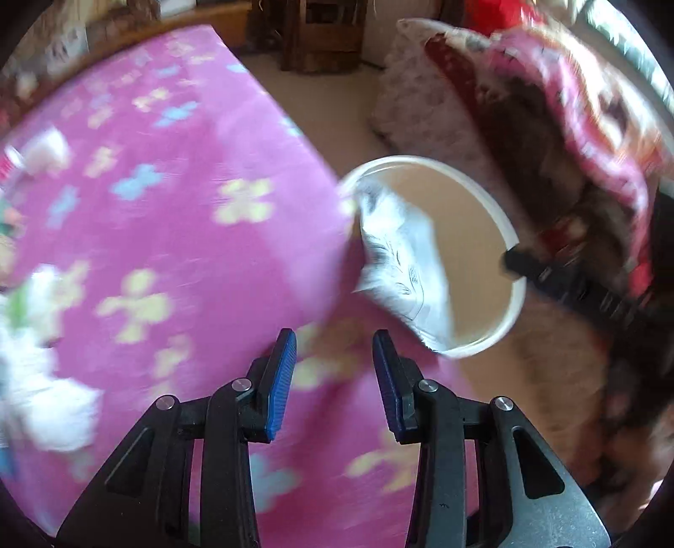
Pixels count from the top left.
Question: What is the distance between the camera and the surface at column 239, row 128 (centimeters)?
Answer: I'd estimate 18.4 centimeters.

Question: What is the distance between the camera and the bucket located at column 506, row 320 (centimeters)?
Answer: I'd estimate 25.7 centimeters.

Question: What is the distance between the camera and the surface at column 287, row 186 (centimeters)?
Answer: I'd estimate 16.7 centimeters.

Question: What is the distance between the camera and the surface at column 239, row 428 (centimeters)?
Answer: I'd estimate 6.0 centimeters.

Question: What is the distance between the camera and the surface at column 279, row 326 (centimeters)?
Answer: I'd estimate 13.1 centimeters.

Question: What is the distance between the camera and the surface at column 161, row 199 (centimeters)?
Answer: I'd estimate 14.7 centimeters.

